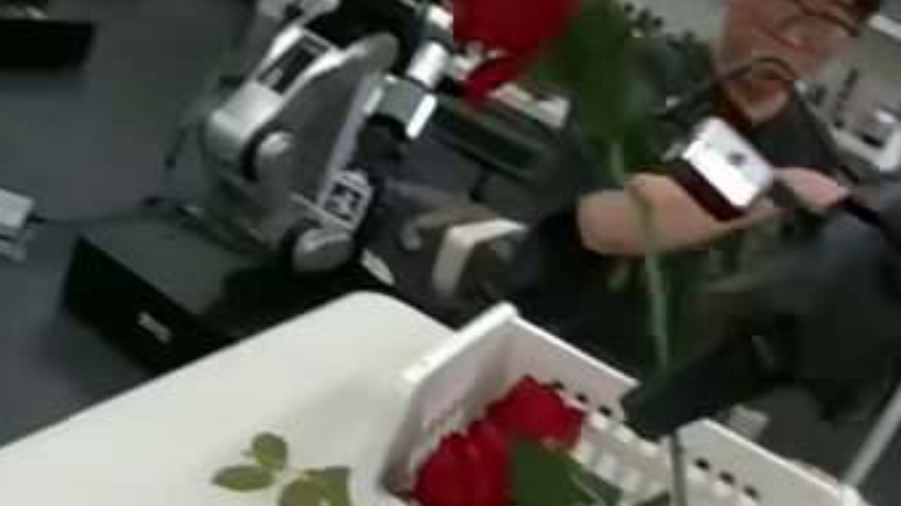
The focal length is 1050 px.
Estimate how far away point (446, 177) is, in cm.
402.4
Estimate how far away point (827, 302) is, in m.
0.412
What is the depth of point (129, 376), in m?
2.208
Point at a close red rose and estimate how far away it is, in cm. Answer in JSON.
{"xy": [531, 408], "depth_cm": 88.2}
